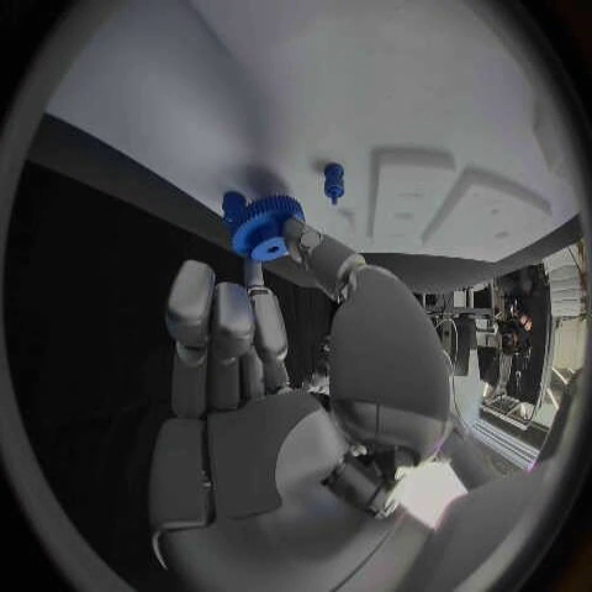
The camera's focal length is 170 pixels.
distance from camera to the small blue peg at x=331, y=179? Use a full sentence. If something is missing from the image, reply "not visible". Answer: The image puts the small blue peg at x=331, y=179 at a depth of 3.8 inches.
